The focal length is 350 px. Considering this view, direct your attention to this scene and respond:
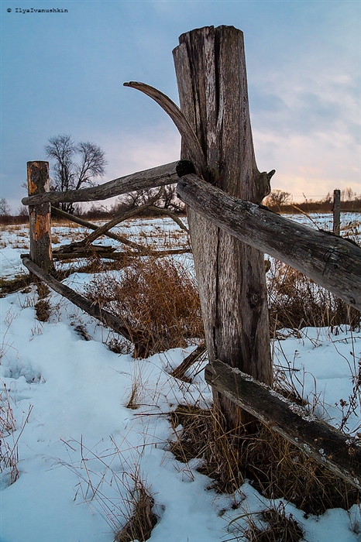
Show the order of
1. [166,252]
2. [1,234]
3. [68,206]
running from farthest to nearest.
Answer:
1. [68,206]
2. [1,234]
3. [166,252]

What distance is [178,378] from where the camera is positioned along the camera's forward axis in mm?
2699

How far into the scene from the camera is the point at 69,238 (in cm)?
1115

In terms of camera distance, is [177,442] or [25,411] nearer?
[177,442]

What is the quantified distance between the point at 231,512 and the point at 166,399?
870 mm

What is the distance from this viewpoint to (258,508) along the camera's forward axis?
161 centimetres

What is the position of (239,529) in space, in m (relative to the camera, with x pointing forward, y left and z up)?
(1.51, -0.25, -1.11)

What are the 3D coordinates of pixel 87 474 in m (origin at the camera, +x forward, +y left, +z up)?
(1.77, 0.46, -1.01)

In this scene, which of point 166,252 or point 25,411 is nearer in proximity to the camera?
point 25,411

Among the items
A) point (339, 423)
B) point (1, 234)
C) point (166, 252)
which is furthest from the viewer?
point (1, 234)

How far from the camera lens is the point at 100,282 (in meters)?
4.46

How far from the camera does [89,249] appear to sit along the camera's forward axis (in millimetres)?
5340

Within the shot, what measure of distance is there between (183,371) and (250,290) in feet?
3.73

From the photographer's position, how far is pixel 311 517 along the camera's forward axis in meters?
1.55

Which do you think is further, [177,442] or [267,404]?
[177,442]

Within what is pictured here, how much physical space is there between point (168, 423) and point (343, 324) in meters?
2.45

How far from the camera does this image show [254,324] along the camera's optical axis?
190 cm

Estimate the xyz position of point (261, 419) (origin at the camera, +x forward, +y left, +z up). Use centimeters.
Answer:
(163, -37, -68)

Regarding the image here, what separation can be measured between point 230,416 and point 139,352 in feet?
4.53

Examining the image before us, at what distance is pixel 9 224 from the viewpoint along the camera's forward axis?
1800 centimetres

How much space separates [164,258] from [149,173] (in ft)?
8.11

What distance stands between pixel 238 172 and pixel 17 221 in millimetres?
24168

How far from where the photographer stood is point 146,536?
1.53m
